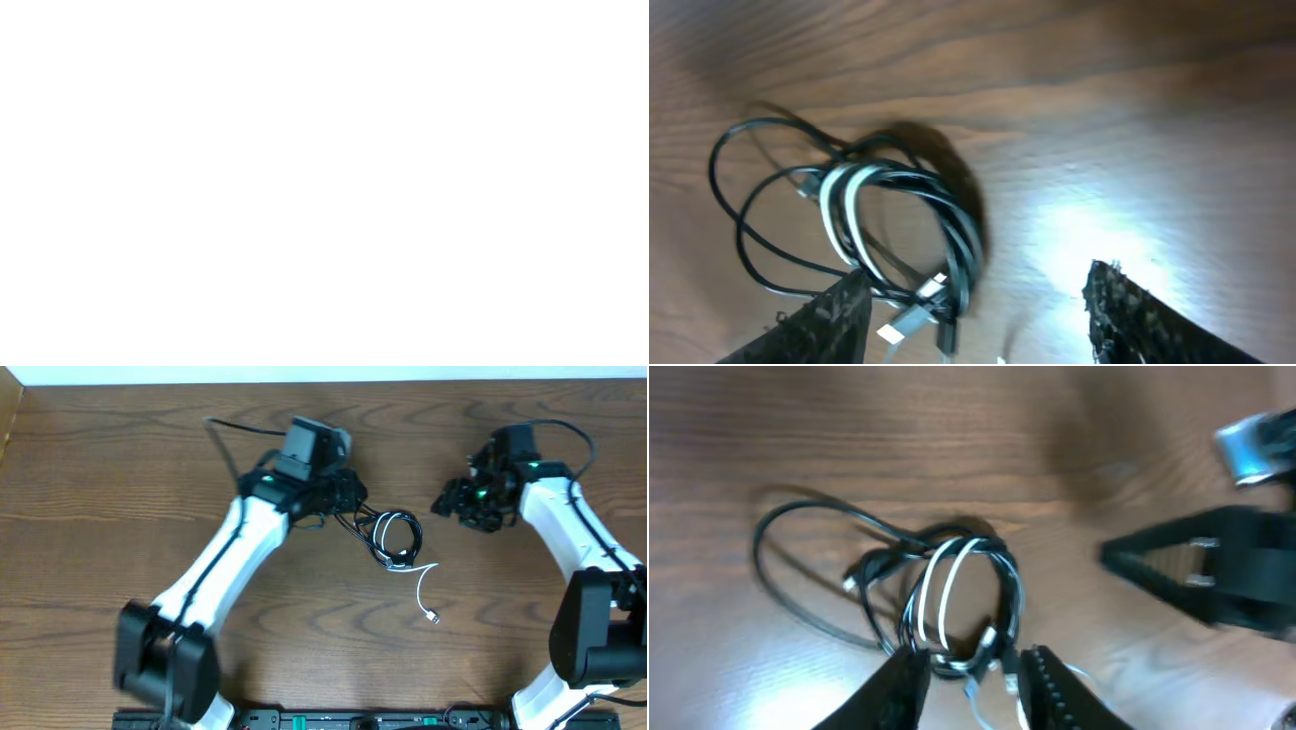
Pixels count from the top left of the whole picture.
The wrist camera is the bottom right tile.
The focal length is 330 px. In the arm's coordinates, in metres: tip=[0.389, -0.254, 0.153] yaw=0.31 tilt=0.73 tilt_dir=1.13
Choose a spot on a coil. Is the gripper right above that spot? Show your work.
Coil: at (951, 594)
Where the gripper would land: (854, 606)
Error right in the image: about 0.076 m
Error up in the image: about 0.006 m
Image right, in the arm's axes = (cos(yaw), sin(yaw)) = (cos(0.31), sin(0.31)) = (0.952, 0.305)
Image up, in the arm's axes = (-sin(yaw), cos(yaw)) = (-0.305, 0.952)
Move = error right * image right + error up * image up = 0.076 * (0.952, 0.305) + 0.006 * (-0.305, 0.952) = (0.071, 0.029) m
Target = tip + move = (0.389, -0.254) + (0.071, 0.029) = (0.460, -0.225) m
Distance to move = sqrt(0.071^2 + 0.029^2) = 0.077 m
Lined up (within 0.02 m)? 0.077 >= 0.02, so no
